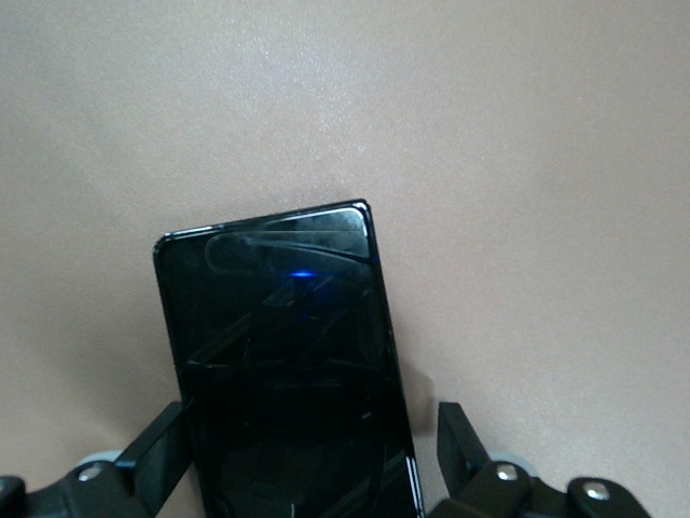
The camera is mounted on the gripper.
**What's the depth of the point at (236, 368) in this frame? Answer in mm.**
129

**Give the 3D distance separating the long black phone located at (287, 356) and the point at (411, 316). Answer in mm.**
48

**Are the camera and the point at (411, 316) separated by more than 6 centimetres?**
yes

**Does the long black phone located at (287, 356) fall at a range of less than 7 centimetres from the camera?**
no

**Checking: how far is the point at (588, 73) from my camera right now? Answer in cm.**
15

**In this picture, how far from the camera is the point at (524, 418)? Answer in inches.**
6

